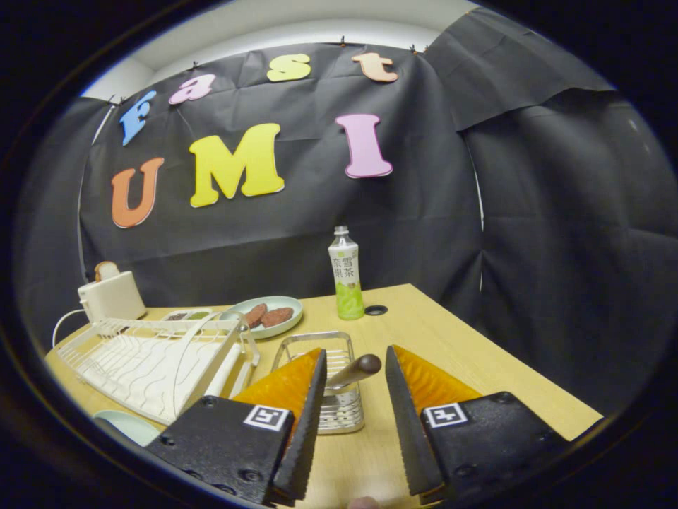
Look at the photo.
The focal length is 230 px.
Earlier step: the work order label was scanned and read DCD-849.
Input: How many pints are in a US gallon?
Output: There are 8 US pints in one US gallon.
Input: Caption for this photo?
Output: A gripper reaches over a wooden table with kitchen items, in front of a black backdrop with colourful letters.
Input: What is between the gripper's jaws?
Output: A dark, rounded handle is between the jaws, though it isn't clear whether they are touching it.
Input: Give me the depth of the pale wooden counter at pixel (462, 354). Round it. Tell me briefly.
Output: Approximately 27 centimeters.
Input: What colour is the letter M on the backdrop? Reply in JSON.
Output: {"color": "yellow"}
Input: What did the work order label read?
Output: DCD-849
